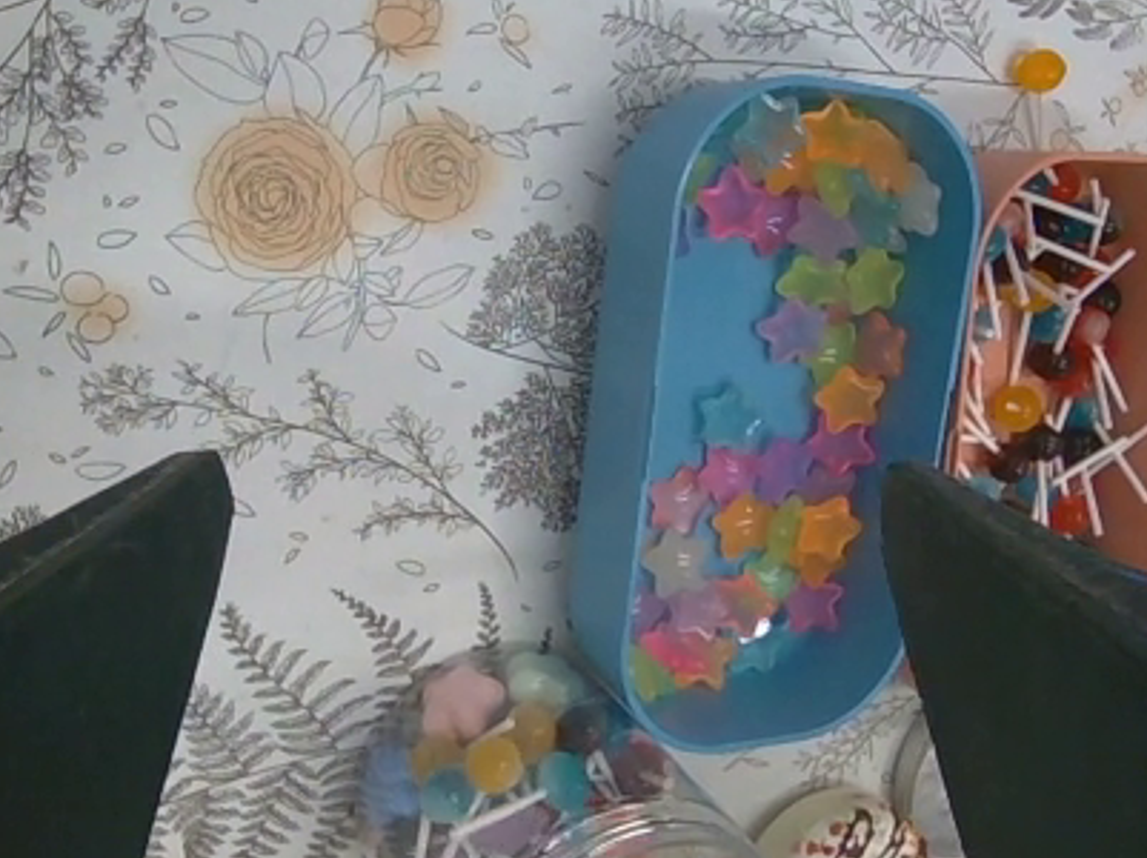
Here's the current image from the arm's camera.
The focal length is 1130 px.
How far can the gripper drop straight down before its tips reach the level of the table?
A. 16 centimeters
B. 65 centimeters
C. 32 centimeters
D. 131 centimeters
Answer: A
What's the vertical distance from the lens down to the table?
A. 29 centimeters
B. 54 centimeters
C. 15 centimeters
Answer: A
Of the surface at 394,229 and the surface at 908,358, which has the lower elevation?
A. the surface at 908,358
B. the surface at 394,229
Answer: B
